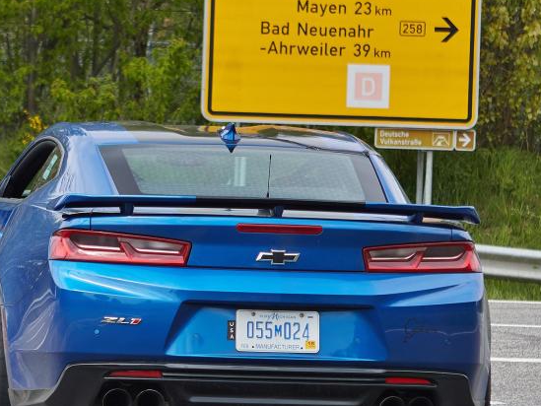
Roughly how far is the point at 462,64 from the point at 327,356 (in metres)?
23.9

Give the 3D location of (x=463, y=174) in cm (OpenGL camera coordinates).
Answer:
(248, 36, -4492)

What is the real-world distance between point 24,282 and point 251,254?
103cm

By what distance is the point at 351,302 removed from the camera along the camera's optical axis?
12.9 metres

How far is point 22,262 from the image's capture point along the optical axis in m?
13.6

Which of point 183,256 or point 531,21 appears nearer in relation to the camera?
point 183,256

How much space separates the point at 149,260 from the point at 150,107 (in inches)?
1276

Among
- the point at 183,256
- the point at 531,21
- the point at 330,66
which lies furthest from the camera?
the point at 531,21

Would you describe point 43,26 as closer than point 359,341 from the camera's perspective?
No

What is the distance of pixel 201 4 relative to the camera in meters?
51.3

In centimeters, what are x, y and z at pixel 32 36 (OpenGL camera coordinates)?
(-341, 238, -4994)

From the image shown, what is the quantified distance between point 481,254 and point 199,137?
1941cm

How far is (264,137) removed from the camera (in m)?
15.2

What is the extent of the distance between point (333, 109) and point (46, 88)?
14.0 m

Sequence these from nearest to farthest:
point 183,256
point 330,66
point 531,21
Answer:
point 183,256 → point 330,66 → point 531,21

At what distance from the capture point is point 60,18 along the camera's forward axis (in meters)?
49.6

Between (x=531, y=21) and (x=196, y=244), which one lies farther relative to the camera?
(x=531, y=21)

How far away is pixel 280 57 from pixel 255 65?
0.32m

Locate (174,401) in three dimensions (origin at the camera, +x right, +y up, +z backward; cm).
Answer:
(-35, -73, -1285)

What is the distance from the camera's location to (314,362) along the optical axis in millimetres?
12873

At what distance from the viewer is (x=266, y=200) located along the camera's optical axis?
13.0 m

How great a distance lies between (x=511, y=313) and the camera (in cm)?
2956

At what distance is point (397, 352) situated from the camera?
42.6ft
